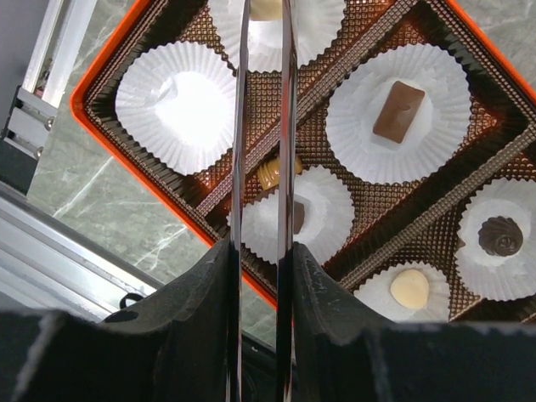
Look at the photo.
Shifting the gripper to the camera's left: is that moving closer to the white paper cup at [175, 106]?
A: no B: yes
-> B
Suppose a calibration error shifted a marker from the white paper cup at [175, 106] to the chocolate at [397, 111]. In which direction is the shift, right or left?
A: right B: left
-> A
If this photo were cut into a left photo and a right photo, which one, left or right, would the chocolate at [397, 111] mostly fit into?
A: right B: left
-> A
